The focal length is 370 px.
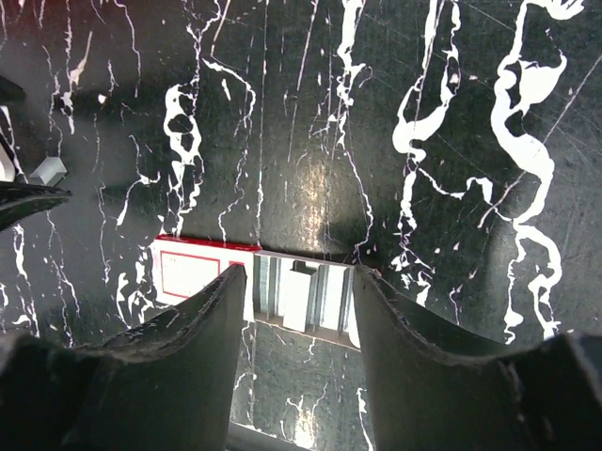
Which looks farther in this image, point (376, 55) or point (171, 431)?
point (376, 55)

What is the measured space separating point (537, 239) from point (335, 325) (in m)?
0.100

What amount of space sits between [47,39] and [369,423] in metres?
0.305

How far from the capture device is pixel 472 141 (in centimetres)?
15.4

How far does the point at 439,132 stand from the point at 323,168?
5.5 cm

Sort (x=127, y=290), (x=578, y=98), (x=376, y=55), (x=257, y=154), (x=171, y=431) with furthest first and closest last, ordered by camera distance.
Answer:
1. (x=127, y=290)
2. (x=257, y=154)
3. (x=376, y=55)
4. (x=578, y=98)
5. (x=171, y=431)

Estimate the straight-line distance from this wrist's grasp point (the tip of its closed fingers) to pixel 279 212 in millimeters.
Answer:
54

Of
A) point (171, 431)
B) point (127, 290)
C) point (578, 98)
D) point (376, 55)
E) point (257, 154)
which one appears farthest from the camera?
point (127, 290)

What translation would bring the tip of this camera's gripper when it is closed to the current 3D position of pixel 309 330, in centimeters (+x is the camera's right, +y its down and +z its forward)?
(0.5, 3.4, 4.5)

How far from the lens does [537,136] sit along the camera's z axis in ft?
0.478

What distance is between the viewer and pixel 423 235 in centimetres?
16.8

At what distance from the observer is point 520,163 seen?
149 millimetres

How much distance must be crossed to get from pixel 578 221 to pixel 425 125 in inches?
2.84

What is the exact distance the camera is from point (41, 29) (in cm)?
23.6

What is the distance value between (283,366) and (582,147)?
0.579ft

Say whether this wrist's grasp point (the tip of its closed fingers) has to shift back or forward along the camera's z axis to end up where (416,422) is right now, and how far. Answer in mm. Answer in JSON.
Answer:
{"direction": "back", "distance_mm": 80}

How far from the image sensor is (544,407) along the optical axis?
3.8 cm

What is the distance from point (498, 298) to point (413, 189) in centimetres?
6.1

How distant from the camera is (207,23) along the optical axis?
0.191m

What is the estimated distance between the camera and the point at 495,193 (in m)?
0.155

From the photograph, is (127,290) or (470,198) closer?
(470,198)

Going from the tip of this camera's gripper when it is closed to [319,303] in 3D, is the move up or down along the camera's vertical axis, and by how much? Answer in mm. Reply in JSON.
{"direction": "down", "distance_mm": 19}

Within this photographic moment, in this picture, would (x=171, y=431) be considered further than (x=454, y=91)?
No

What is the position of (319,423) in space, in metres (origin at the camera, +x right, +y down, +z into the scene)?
(0.008, 0.110, 0.207)

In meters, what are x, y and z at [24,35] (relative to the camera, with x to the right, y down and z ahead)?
(-0.185, -0.129, 0.242)

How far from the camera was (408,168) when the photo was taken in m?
0.166

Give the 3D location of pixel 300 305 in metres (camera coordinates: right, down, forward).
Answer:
(-0.002, 0.039, 0.187)
